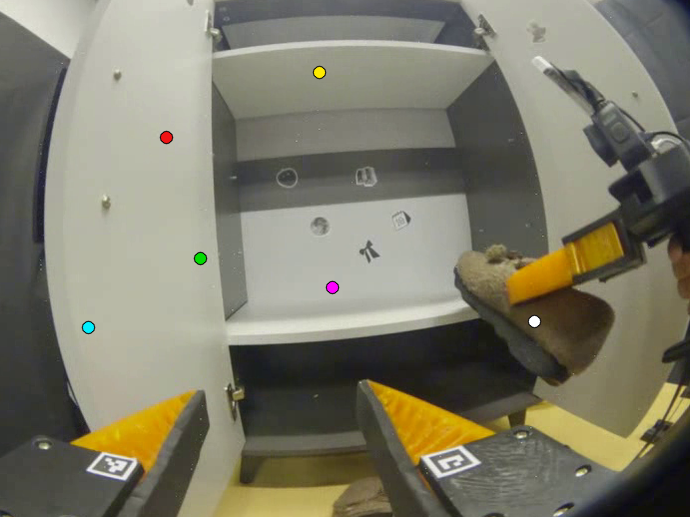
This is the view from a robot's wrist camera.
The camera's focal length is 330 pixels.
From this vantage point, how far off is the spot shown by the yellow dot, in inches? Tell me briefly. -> I'd say 18.6 inches.
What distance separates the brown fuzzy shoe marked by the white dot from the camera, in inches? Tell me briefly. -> It's 8.8 inches away.
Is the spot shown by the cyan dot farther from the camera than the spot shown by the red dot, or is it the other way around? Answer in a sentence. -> The farther one is the spot shown by the red dot.
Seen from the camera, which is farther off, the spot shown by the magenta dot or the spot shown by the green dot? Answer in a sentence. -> The spot shown by the magenta dot, it's more distant.
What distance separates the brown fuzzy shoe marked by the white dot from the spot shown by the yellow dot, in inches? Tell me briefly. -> Around 20.8 inches.
